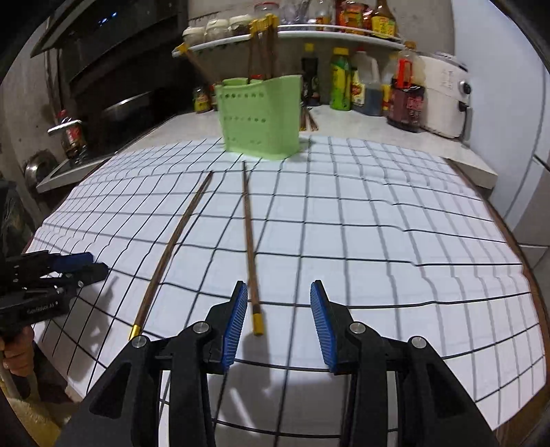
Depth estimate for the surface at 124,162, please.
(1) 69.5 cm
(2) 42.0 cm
2
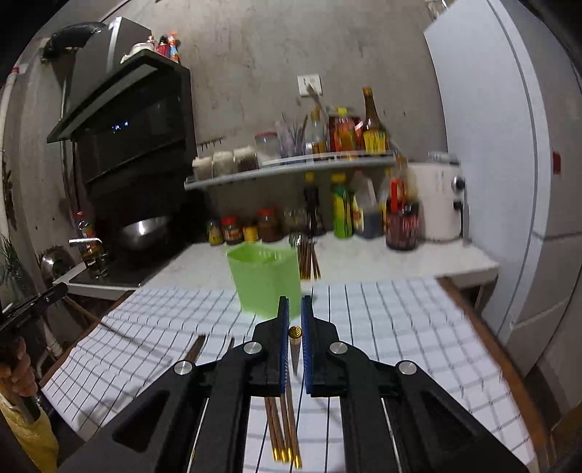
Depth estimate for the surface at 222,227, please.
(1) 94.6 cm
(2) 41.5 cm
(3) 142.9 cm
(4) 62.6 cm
1
